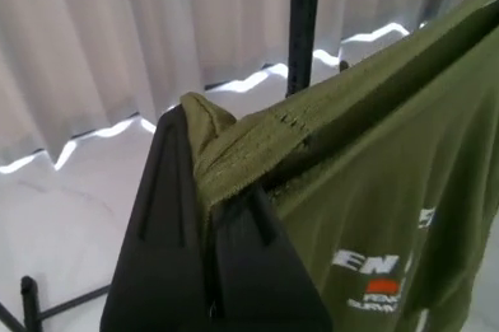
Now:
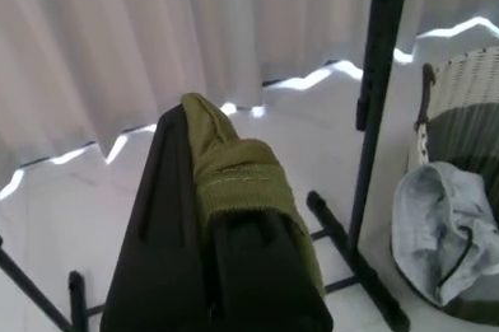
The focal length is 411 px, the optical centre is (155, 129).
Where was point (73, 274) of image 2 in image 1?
[25, 279]
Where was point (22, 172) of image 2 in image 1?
out of view
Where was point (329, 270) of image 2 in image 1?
hidden
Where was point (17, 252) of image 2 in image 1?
out of view
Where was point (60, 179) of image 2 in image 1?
[9, 188]
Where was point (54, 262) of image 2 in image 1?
[6, 268]
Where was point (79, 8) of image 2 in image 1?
[24, 15]
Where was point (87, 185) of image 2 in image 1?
[37, 191]
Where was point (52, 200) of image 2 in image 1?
[2, 208]
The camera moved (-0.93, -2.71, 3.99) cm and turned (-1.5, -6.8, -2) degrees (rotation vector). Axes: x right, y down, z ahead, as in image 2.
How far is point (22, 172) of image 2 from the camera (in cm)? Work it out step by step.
In image 1: out of view, so can't triangulate
Depth ≈ 154.4 cm
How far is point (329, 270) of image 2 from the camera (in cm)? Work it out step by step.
In image 1: hidden, so can't triangulate
Depth ≈ 101.3 cm
